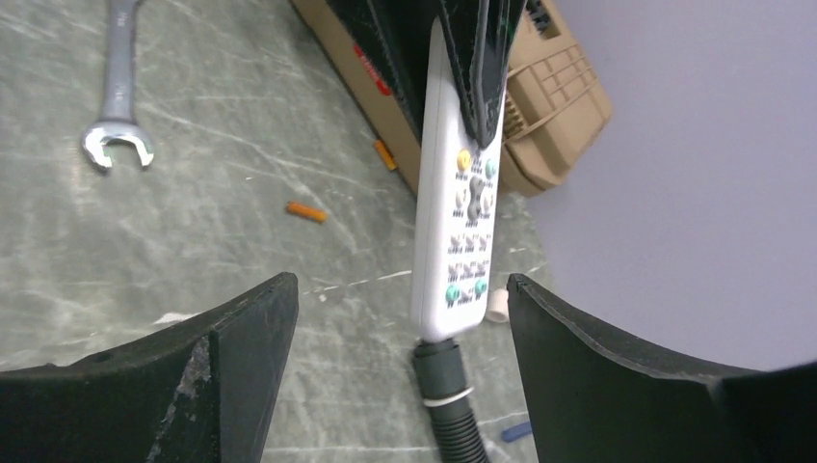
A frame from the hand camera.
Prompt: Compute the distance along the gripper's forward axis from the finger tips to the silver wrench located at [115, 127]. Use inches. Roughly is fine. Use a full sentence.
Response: Ignoring sideways offset, the silver wrench located at [115, 127] is ahead of the fingertips along the tool axis by 8 inches.

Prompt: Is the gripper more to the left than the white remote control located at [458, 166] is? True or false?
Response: True.

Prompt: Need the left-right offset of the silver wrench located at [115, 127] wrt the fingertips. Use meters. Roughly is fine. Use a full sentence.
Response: The left/right displacement of the silver wrench located at [115, 127] relative to the tool tip is 0.25 meters to the left.

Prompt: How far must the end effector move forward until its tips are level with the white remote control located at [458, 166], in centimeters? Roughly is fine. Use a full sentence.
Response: The forward distance from the fingertips along the gripper's pointing direction to the white remote control located at [458, 166] is 4 centimeters.

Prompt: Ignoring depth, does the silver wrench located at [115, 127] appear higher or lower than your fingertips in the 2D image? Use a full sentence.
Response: In the 2D image, the silver wrench located at [115, 127] appears higher than the fingertips.

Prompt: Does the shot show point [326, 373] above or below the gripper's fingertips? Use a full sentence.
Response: In the shot, point [326, 373] is below the gripper's fingertips.

